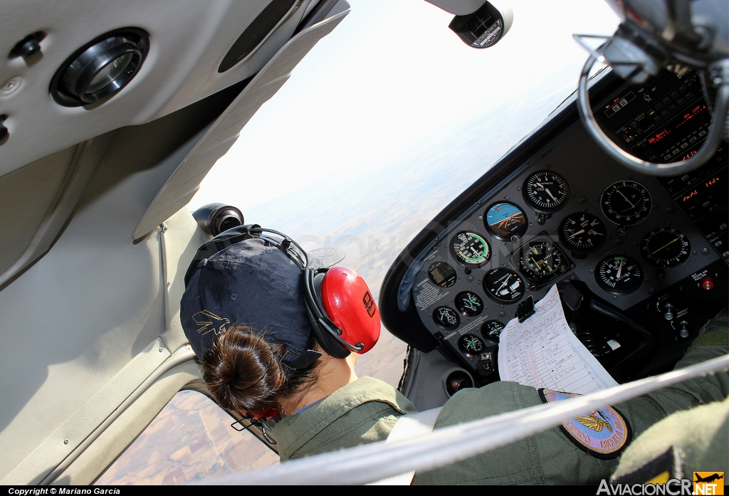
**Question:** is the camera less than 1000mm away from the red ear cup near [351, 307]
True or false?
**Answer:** True.

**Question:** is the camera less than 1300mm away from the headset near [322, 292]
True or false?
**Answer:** True.

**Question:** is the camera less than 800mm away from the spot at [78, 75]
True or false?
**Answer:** True.

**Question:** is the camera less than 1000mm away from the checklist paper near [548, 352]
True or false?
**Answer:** True.

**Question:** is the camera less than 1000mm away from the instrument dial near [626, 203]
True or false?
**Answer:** True.

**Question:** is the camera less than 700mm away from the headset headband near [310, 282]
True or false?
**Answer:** True.

